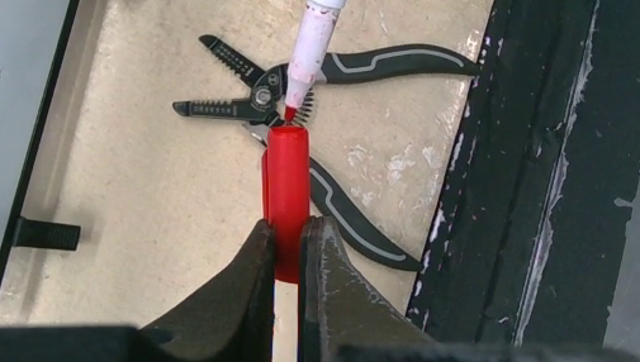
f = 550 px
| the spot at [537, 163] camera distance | 316mm |
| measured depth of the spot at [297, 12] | 314mm |
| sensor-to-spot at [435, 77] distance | 319mm |
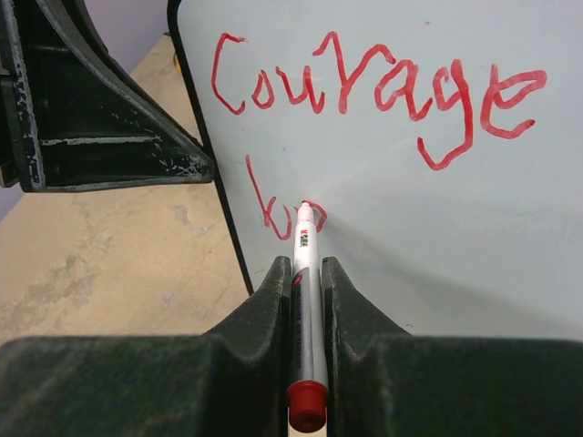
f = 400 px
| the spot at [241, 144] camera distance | 211mm |
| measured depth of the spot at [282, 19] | 162mm |
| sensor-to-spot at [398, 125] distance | 159mm |
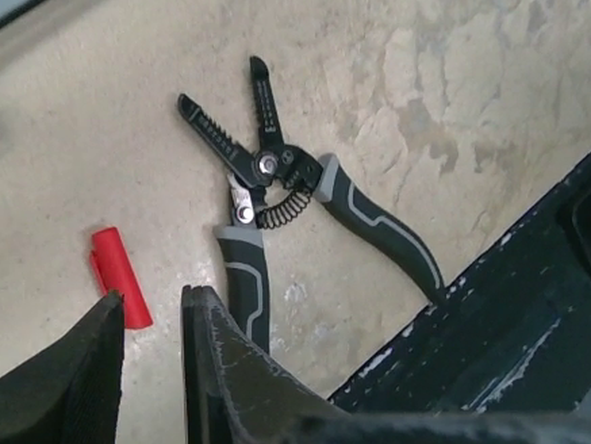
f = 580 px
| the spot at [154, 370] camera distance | 236mm |
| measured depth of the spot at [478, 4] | 354mm |
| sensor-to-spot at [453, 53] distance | 342mm |
